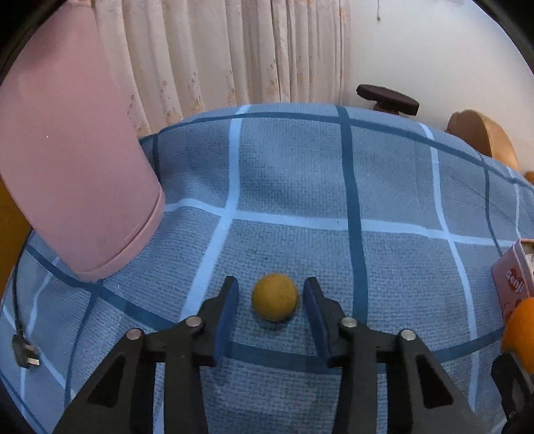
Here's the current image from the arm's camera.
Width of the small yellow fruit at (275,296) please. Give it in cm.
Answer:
2.6 cm.
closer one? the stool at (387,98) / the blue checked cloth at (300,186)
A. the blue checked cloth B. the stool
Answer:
A. the blue checked cloth
